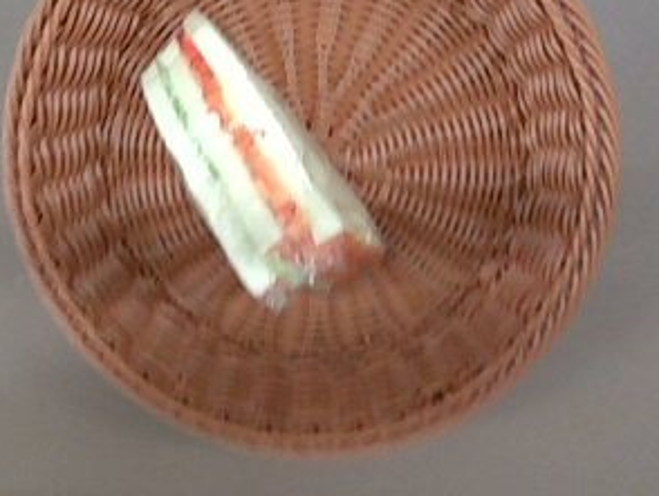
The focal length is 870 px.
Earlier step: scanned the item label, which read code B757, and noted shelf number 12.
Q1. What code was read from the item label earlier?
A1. B757

Q2. For this photo, is the sandwich at column 254, row 162 or the spot at pixel column 144, row 355 closer to the camera?
A2. the sandwich at column 254, row 162

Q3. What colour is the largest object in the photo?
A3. It is reddish-brown.

Q4. What's the 3D distance the sandwich at column 254, row 162 to the round reddish-brown basket at column 516, row 348?
A4. 16.6 cm

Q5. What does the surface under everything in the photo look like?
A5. It is a plain, smooth grey surface.

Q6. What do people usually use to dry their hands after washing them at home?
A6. A towel

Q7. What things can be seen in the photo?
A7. A sandwich and a round woven basket

Q8. Depth of the round reddish-brown basket at column 516, row 348 from the viewer?
A8. 43.5 cm

